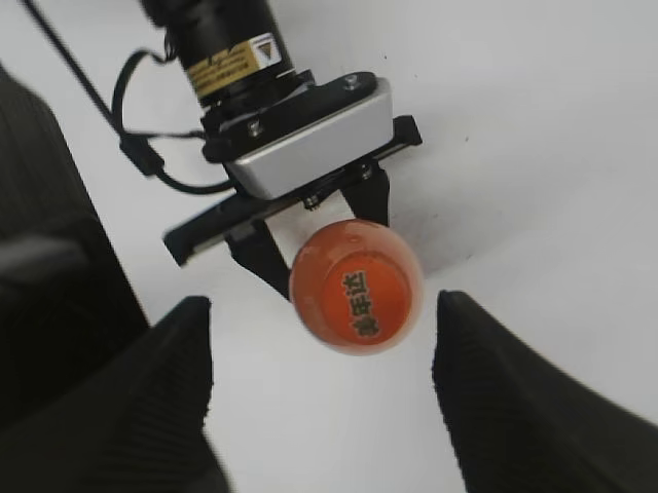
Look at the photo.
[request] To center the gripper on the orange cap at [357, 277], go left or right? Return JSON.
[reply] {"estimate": "right"}
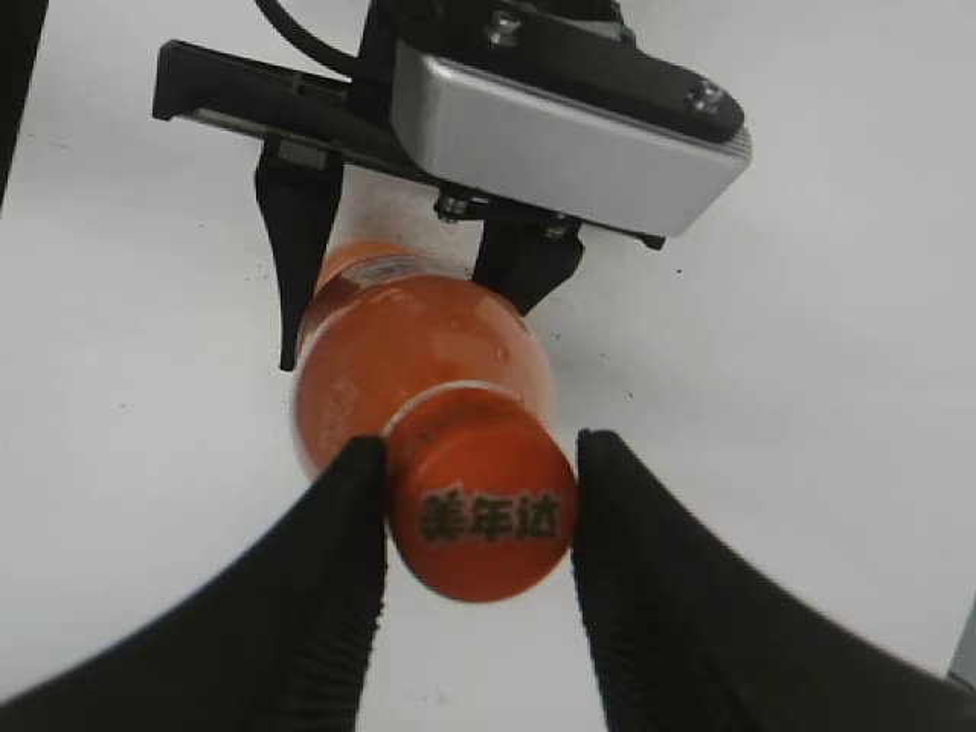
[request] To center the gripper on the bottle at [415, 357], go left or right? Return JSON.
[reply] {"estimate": "left"}
